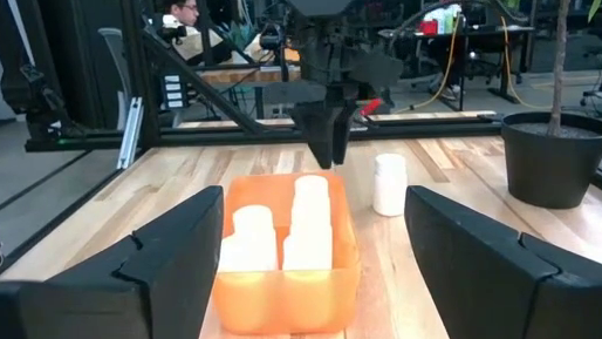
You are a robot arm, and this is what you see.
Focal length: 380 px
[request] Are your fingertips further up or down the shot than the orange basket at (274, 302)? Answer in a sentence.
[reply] The fingertips are further up in the shot.
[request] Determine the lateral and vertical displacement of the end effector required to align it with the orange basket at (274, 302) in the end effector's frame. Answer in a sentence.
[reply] Aligning the claw with the orange basket at (274, 302) in the gripper's own frame takes 20 mm left and 153 mm down.
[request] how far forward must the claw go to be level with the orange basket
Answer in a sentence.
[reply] In the pointing direction, the distance still to close between the jaws and the orange basket is 127 mm.
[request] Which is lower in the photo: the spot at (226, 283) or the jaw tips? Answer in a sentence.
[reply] The spot at (226, 283) is lower in the photo.
